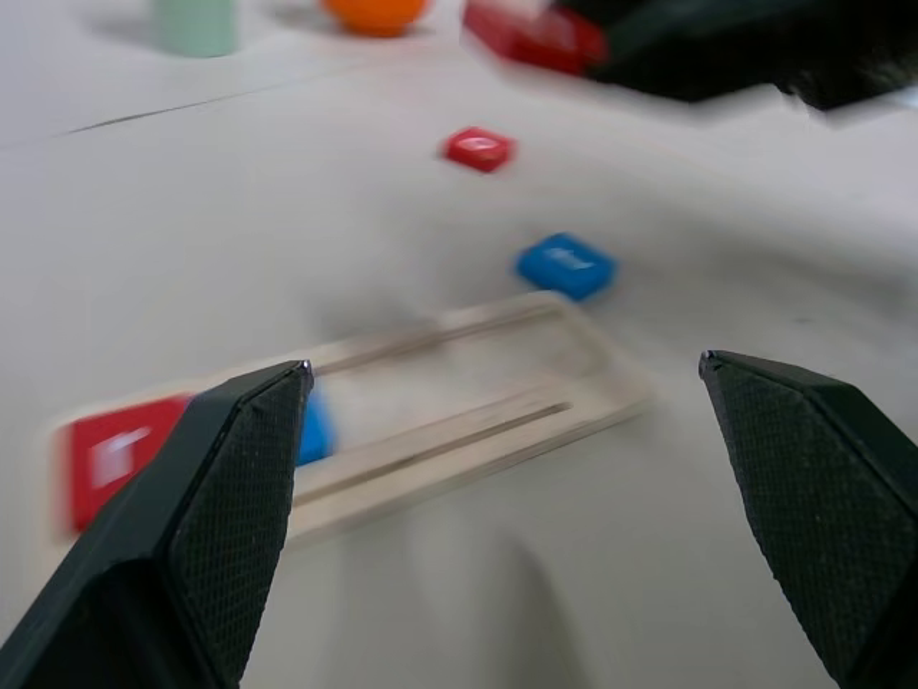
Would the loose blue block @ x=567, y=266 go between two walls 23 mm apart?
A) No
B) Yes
A
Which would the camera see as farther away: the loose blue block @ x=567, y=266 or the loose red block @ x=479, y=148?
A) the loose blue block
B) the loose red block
B
